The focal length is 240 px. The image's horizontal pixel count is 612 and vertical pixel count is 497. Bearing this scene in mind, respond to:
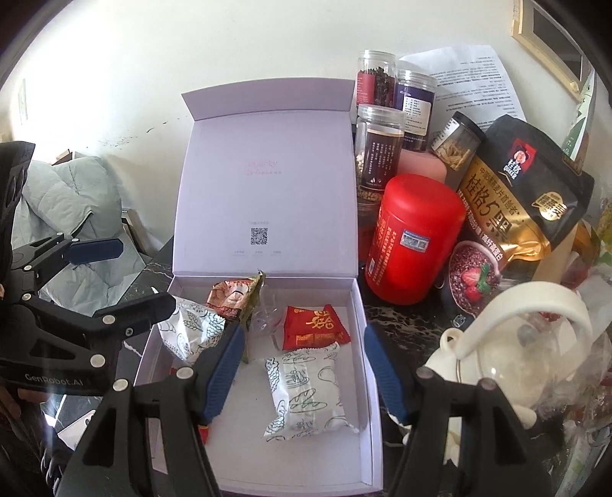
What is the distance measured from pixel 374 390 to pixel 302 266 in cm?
15.0

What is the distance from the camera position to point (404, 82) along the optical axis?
0.732 ft

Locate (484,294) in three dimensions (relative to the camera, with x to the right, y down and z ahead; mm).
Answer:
(204, 34, 206)

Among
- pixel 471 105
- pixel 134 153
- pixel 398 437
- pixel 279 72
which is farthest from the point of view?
pixel 134 153

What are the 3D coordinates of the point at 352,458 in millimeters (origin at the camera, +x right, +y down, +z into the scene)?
(47, 187, 165)

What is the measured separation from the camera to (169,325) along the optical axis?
195 millimetres

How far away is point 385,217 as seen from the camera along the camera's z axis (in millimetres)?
246

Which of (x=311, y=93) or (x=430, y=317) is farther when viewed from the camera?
(x=430, y=317)

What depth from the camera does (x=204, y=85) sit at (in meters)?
0.353

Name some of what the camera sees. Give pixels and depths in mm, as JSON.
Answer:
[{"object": "can", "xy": [412, 237], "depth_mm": 224}, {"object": "box", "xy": [264, 183], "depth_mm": 263}]

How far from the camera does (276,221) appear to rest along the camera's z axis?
26.1 centimetres

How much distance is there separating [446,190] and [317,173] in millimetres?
156

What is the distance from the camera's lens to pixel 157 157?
0.504 m

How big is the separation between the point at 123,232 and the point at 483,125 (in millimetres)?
1067

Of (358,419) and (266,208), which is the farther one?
(266,208)

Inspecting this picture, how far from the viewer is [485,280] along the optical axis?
0.661ft

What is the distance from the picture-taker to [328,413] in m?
0.164

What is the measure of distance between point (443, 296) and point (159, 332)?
0.351 metres
